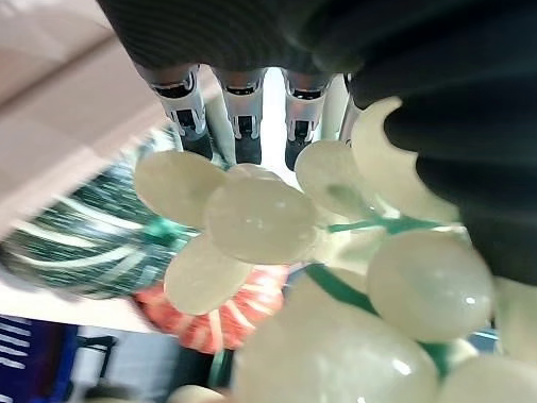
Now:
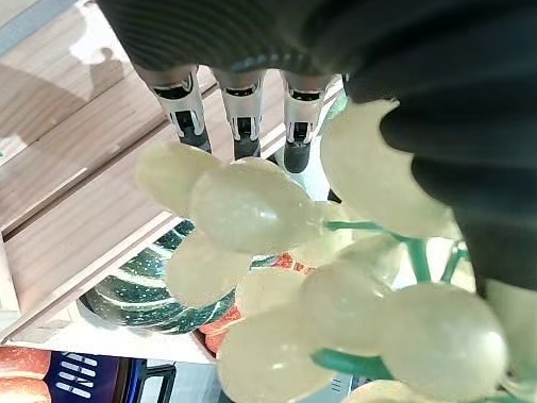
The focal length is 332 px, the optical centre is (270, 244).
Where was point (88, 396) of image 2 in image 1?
[22, 367]
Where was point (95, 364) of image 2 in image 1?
[28, 334]
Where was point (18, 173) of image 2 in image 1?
out of view
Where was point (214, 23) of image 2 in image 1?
on the gripper
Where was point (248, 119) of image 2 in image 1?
on the gripper
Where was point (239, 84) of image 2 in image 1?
on the gripper
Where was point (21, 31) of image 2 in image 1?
out of view
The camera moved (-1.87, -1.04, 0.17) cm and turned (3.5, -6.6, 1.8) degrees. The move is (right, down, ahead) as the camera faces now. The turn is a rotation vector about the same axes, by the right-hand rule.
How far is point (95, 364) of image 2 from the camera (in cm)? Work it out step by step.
Match in image 1: (28, 334)
Lens distortion: small
Without the rotation = (28, 334) rotated by (-3.5, 6.6, -1.8) degrees = (82, 355)
Parallax in x = 82 - 95 = -13 px
Pixels from centre = 82 - 270 = -188 px
Depth = (focal length × move right - pixels from centre × move ahead) / parallax = (332 × (-1.87) - (-188) × 0.17) / (-13) = (-620.84 - (-31.96)) / (-13) = -588.88 / (-13) = 45.3 cm
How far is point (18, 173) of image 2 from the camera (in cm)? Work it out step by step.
Match in image 1: out of view, so can't triangulate
Depth by eye ≈ 23.4 cm
